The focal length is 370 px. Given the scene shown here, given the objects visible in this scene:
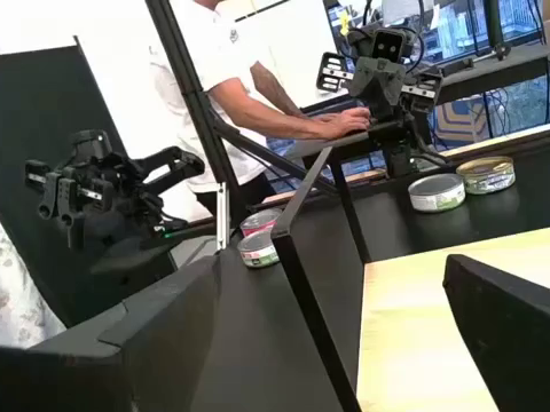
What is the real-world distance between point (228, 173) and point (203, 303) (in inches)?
27.72

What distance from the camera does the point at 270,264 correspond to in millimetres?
589

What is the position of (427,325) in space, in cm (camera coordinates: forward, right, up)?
(27.5, 11.7, -9.1)

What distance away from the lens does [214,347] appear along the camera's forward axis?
17.17 inches

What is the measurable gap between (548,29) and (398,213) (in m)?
2.131

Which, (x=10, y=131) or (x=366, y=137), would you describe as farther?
(x=10, y=131)

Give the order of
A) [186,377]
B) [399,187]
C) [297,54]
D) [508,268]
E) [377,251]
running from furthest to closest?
[297,54]
[399,187]
[377,251]
[508,268]
[186,377]

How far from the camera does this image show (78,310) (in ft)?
6.726

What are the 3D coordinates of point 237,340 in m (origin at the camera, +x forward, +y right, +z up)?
(0.431, -0.042, -0.155)

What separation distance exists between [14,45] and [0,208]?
0.859 meters

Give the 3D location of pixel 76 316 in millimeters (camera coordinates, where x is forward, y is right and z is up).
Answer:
(2063, -1066, -596)

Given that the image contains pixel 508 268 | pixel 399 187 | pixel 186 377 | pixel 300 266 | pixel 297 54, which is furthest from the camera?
pixel 297 54

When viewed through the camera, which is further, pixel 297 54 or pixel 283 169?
pixel 297 54

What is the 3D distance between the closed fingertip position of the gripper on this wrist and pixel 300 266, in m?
0.059

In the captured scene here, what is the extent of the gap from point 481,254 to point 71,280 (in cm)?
212.2

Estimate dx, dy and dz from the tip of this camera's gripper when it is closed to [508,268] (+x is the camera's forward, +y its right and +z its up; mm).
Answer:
(192, 180, -34)

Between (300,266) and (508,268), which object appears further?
(508,268)

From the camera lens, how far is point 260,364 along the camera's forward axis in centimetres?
37.9

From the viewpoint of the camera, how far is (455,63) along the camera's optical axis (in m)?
0.963

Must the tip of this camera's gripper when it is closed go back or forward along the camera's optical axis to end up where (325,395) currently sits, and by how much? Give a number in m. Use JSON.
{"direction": "forward", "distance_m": 0.203}

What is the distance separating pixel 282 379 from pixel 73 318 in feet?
6.875

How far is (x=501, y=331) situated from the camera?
3.04 inches

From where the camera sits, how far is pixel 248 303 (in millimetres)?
500

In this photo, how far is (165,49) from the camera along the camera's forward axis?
0.727 m

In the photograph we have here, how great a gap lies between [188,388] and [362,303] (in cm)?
29.3

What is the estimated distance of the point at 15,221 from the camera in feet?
6.153

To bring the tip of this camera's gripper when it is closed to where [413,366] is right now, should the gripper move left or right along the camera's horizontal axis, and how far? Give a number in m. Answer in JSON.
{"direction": "right", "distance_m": 0.076}
